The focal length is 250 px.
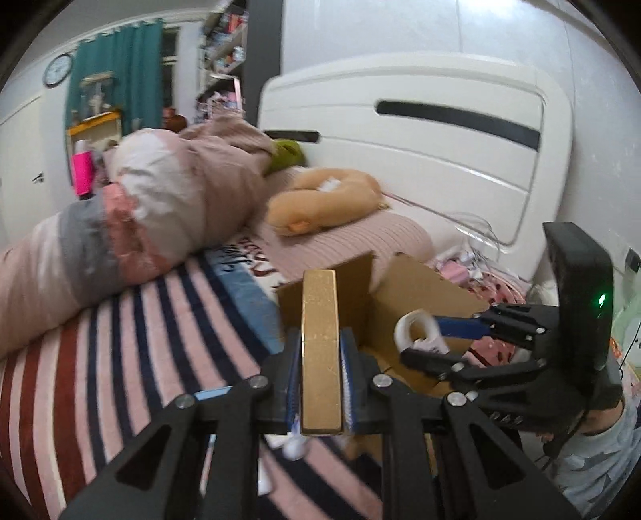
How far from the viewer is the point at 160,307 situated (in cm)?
45.3

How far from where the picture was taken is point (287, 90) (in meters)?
0.980

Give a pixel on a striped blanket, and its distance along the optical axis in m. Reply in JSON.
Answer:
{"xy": [119, 340], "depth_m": 0.360}

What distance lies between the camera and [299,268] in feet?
1.634

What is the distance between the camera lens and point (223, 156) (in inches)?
21.10

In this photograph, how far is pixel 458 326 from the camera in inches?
7.08

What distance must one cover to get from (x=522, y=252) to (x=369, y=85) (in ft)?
2.322

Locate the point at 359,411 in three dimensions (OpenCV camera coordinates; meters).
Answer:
(0.013, 0.045, 0.069)

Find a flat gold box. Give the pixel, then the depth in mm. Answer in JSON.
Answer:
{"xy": [319, 343], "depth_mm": 109}

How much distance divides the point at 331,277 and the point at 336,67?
100.5 cm

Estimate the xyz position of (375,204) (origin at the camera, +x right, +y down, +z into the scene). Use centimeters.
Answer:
(14.1, -17.0, 60.5)

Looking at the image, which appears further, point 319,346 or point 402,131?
point 402,131

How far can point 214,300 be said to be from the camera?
48.1 centimetres

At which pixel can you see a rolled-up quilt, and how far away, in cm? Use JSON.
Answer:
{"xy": [132, 223], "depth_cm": 43.8}

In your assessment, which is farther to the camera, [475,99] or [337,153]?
[337,153]

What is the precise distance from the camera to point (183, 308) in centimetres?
45.4

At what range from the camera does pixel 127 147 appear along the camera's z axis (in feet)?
1.458

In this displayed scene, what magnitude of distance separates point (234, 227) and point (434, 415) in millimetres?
682

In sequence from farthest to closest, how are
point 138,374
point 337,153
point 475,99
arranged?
point 337,153
point 475,99
point 138,374

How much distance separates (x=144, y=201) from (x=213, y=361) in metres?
0.373

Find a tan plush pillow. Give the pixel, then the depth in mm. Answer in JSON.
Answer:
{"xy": [320, 199], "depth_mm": 537}

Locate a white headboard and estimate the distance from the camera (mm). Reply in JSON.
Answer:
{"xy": [421, 132], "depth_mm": 591}
